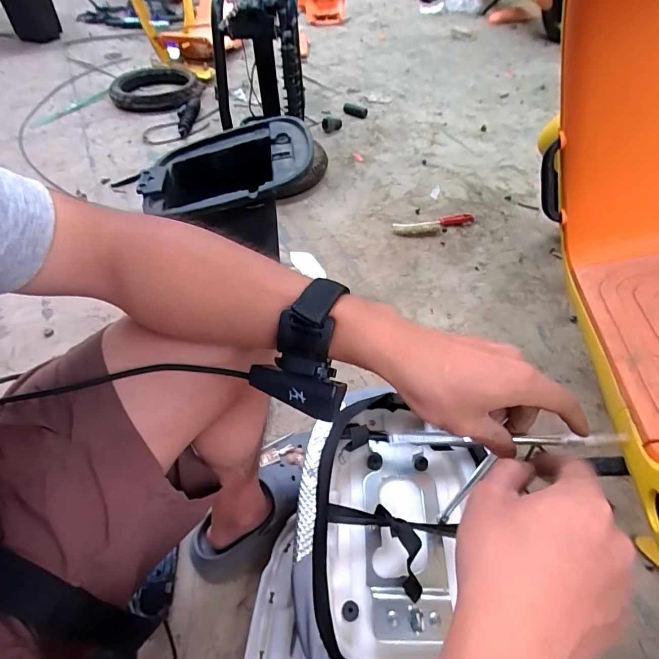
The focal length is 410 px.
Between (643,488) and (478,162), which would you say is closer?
(643,488)

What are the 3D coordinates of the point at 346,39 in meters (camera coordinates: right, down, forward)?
(0.070, -1.196, 1.673)

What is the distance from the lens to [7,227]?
0.763 feet

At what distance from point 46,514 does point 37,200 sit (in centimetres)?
23.7

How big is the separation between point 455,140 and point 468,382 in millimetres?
1359

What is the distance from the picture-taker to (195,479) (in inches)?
18.42

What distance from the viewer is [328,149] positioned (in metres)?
1.31

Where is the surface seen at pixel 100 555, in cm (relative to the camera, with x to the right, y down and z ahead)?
(-19.7, 19.6, 35.1)

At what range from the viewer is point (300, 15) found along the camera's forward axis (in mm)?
1776

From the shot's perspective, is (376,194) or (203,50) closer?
(376,194)

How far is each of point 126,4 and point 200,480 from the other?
6.603ft

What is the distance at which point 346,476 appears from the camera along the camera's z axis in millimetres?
581

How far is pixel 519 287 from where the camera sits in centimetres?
95.4

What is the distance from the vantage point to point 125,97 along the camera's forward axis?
1383 millimetres

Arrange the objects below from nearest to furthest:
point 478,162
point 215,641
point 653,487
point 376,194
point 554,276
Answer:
point 653,487
point 215,641
point 554,276
point 376,194
point 478,162

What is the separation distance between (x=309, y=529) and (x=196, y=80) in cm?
153.3

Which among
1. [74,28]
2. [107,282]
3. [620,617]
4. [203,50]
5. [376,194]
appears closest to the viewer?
[620,617]

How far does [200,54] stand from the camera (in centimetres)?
152.2

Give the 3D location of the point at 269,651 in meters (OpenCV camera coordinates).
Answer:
(-0.077, 0.411, 0.518)

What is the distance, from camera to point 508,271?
38.90 inches

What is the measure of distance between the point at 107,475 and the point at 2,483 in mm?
70

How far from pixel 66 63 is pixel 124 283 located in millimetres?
1863

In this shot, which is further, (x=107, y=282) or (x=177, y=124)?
(x=177, y=124)
